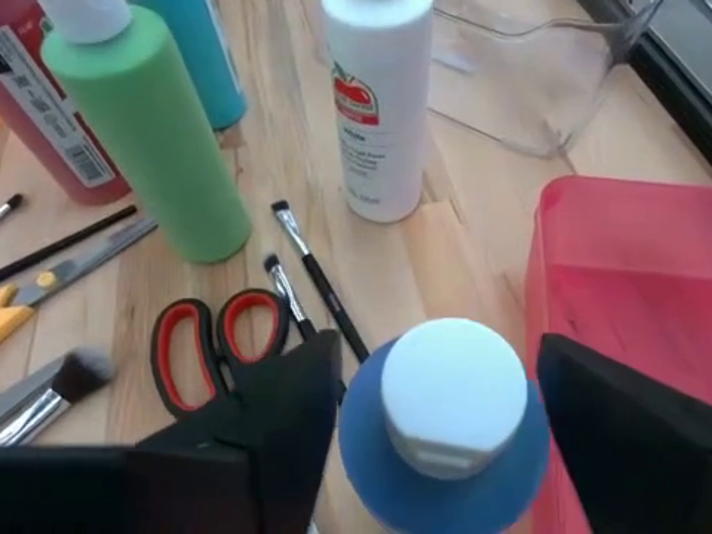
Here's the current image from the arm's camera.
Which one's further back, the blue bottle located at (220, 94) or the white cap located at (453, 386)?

the blue bottle

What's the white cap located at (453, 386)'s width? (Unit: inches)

1.0 inches

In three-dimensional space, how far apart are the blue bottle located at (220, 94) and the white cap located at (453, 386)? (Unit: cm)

31.9 centimeters

